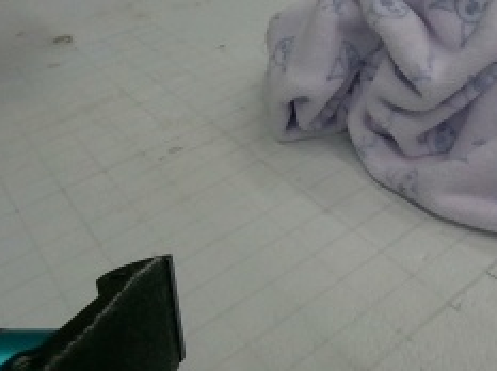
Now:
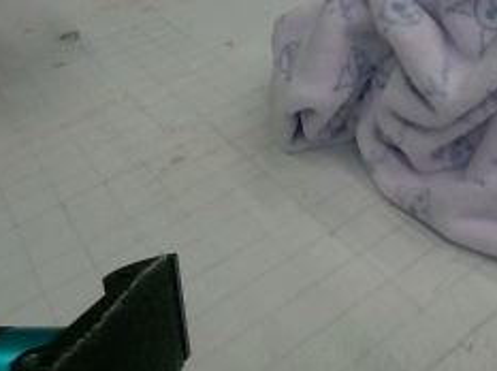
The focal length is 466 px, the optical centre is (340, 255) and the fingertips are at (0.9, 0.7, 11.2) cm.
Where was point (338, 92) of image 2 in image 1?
[330, 81]
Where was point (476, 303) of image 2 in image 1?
[463, 269]
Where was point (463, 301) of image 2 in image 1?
[451, 267]
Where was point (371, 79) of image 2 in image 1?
[360, 72]
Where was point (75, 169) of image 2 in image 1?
[75, 158]
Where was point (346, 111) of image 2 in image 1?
[337, 103]
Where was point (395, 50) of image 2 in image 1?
[384, 41]
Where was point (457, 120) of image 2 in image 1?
[441, 104]
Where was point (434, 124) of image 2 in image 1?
[420, 108]
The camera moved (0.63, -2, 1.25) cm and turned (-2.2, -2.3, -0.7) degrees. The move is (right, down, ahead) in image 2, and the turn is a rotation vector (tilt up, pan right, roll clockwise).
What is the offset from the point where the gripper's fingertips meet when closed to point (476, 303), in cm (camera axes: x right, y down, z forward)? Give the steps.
Same point in image 1: (463, 269)
Lens distortion: small
Corrected for the turn = (463, 269) rotated by (2.2, 2.3, 0.7) degrees = (483, 253)
Shift in y = 253 - 303 = -50 px
Pixels from centre = 253 - 255 = -2 px
Depth = (focal length · move down - pixels from centre · move ahead) / shift = (466 · (-2) - (-2) · 1.25) / (-50) = (-932 - (-2.5)) / (-50) = -929.5 / (-50) = 18.6 cm
Right of the camera = (x - centre x) · depth / focal length = (476 - 340) · 18.6 / 466 = 5.4 cm
Down from the camera = (y - centre y) · depth / focal length = (303 - 255) · 18.6 / 466 = 1.9 cm
From the fingertips = (right, down, depth) - fingertips = (5.4, 1.9, 18.6) - (0.9, 0.7, 11.2) = (4.5, 1.2, 7.4) cm
Is that point where the fingertips would close? no
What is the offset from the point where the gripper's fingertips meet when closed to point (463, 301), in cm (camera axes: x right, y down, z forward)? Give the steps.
Same point in image 1: (451, 267)
Lens distortion: small
Corrected for the turn = (451, 267) rotated by (2.2, 2.3, 0.7) degrees = (471, 251)
Shift in y = 251 - 301 = -50 px
Pixels from centre = 251 - 255 = -4 px
Depth = (focal length · move down - pixels from centre · move ahead) / shift = (466 · (-2) - (-4) · 1.25) / (-50) = (-932 - (-5)) / (-50) = -927 / (-50) = 18.5 cm
Right of the camera = (x - centre x) · depth / focal length = (463 - 340) · 18.5 / 466 = 4.9 cm
Down from the camera = (y - centre y) · depth / focal length = (301 - 255) · 18.5 / 466 = 1.8 cm
From the fingertips = (right, down, depth) - fingertips = (4.9, 1.8, 18.5) - (0.9, 0.7, 11.2) = (4.0, 1.1, 7.3) cm
Is that point where the fingertips would close? no
